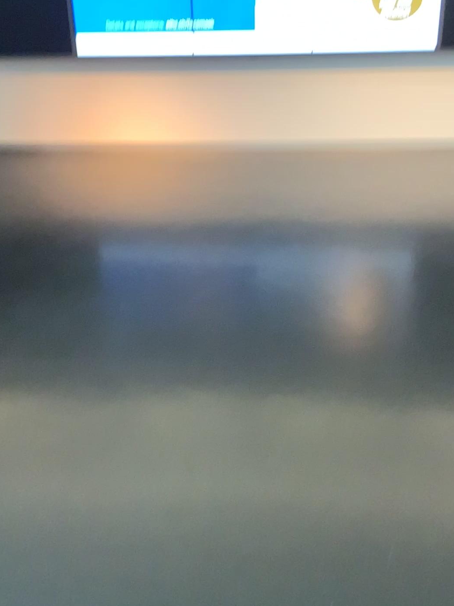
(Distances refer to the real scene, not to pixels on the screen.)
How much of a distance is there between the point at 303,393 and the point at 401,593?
0.98 meters

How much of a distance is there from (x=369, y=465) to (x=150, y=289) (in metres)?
1.68

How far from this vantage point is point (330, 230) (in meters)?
4.51

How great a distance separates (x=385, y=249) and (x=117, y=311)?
5.51 ft

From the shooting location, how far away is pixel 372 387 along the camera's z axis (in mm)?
2858

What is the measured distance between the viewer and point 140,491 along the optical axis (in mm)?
2344

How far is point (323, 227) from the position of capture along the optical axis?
459 centimetres

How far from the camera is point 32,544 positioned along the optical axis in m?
2.16

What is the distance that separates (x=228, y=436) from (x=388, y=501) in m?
0.63

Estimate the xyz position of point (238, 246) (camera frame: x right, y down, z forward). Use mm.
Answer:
(69, -343, 4210)

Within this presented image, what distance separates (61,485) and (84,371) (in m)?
0.71

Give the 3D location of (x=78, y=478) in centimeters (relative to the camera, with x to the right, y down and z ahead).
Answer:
(-51, 60, 241)

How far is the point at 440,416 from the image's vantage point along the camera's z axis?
8.79ft

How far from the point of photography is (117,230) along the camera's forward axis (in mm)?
4554

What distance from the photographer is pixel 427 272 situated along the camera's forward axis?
12.5 feet

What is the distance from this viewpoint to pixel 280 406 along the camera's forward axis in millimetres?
2755

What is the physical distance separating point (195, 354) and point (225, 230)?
5.03 feet

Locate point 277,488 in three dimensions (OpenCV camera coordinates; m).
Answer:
(0.17, 0.61, 2.34)
